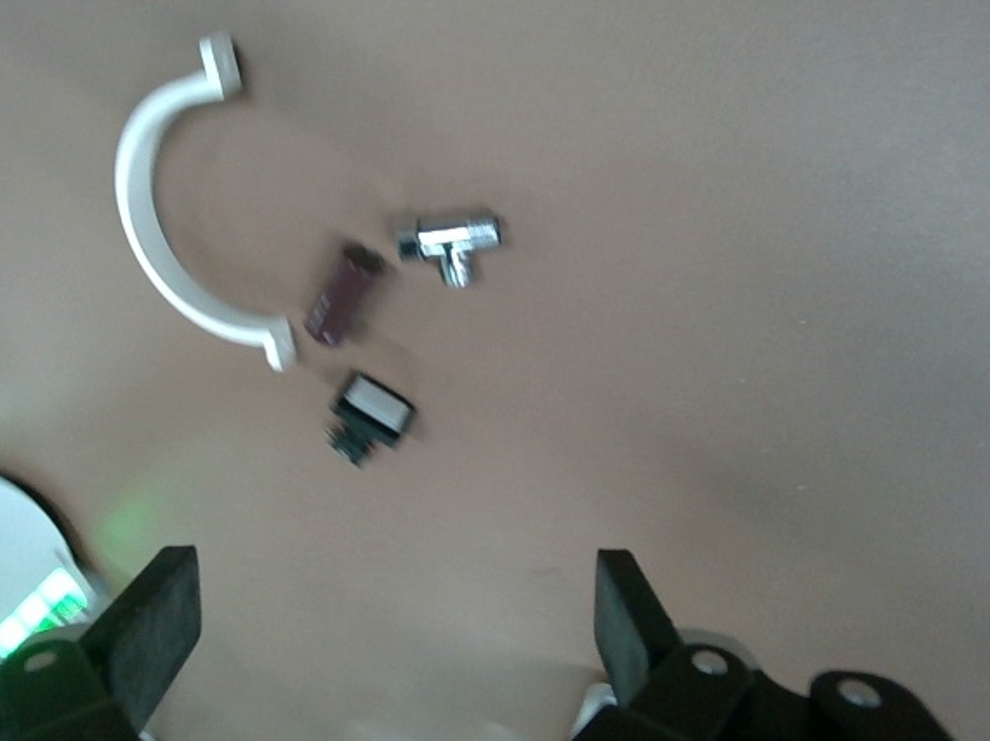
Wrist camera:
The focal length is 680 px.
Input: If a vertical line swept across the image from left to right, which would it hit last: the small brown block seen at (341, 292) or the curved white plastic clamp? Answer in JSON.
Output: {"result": "the small brown block"}
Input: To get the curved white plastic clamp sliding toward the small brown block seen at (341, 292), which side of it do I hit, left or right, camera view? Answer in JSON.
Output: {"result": "left"}
